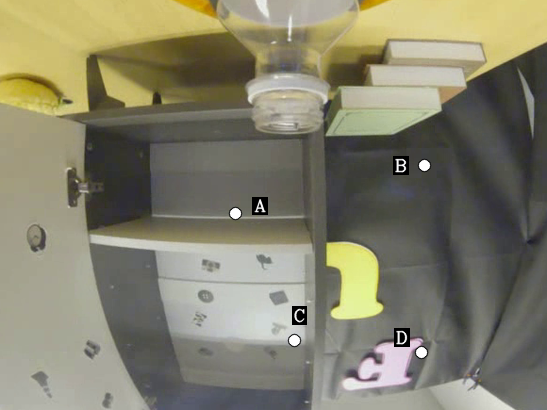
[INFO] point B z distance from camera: 806 mm
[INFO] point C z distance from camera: 748 mm
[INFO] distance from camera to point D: 968 mm
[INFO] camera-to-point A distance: 681 mm
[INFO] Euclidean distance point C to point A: 431 mm
